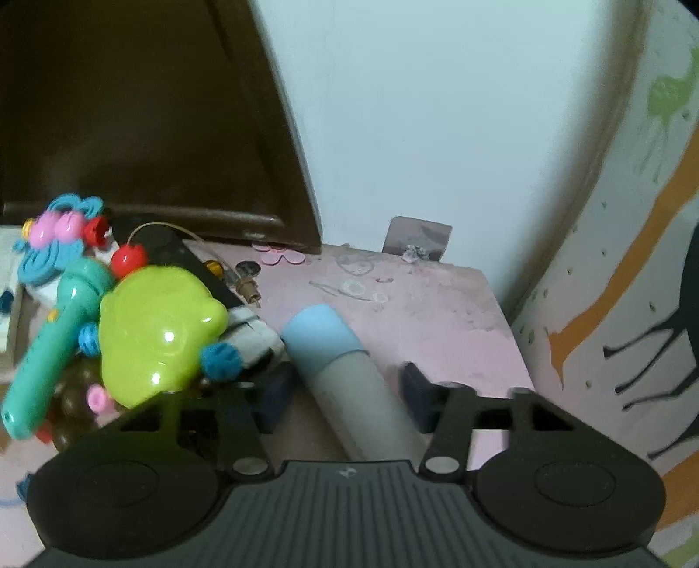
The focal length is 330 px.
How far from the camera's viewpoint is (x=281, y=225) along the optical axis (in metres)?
0.224

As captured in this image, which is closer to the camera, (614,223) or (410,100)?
(614,223)

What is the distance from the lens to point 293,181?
20.3 cm

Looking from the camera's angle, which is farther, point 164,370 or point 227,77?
point 227,77

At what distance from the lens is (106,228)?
0.173 metres

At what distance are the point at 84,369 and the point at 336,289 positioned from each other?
0.165m

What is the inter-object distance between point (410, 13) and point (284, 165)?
0.134m

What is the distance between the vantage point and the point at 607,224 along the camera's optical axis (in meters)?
0.162

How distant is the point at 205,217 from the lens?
213mm

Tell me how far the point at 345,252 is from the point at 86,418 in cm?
21.4

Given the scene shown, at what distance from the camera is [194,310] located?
0.382 ft

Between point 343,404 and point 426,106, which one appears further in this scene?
point 426,106

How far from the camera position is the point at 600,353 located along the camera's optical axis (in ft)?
0.465

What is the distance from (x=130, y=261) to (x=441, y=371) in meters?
0.181

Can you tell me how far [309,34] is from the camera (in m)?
0.160

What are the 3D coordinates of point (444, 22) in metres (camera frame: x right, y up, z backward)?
(0.064, 0.174, -0.152)

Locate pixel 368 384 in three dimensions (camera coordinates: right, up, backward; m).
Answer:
(0.009, -0.039, -0.131)

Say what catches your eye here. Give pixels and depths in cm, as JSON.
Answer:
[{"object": "pink table", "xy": [437, 306], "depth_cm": 23.3}, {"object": "grey tube", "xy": [350, 376], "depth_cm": 13.3}]
